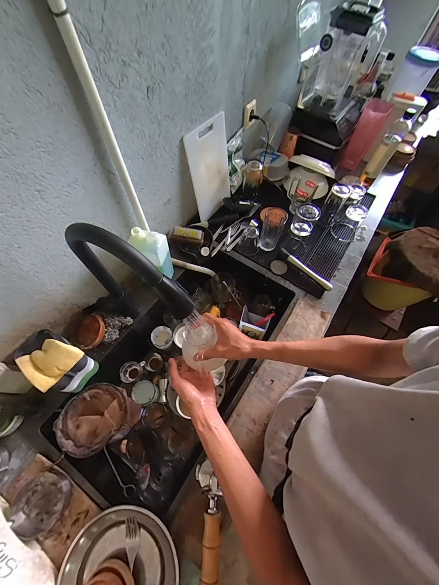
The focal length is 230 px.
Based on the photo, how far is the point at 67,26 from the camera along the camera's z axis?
31.9 cm

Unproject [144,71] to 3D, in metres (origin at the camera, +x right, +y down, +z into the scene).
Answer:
(-0.150, -0.441, 0.461)

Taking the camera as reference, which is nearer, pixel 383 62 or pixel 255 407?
pixel 255 407

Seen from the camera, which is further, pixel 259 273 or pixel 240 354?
pixel 259 273

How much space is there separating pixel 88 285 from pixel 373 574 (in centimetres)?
69.9

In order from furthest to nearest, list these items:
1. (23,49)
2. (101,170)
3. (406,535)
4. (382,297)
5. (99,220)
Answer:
(382,297), (99,220), (101,170), (23,49), (406,535)

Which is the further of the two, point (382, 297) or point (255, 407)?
point (382, 297)

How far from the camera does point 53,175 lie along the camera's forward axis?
1.367 ft

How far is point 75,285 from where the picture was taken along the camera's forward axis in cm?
58.9

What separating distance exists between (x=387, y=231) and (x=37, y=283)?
7.595 ft

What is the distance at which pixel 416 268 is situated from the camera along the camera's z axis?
104.6 centimetres

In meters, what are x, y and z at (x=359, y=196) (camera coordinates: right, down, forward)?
(0.530, -0.364, 0.875)

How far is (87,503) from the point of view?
48.9cm

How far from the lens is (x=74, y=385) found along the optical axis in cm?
55.6

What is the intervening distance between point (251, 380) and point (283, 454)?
0.194 meters

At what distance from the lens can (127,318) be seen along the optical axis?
66.9 cm

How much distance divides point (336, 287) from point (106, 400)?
76.6 cm

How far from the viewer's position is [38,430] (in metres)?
0.550

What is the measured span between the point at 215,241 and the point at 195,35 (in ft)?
1.667

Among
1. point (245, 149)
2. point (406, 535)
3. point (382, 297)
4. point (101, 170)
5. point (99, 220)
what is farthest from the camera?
point (382, 297)

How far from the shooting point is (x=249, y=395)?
597mm

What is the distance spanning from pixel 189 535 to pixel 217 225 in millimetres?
860

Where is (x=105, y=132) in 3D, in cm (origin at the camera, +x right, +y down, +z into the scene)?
(-21.5, -30.1, 43.3)
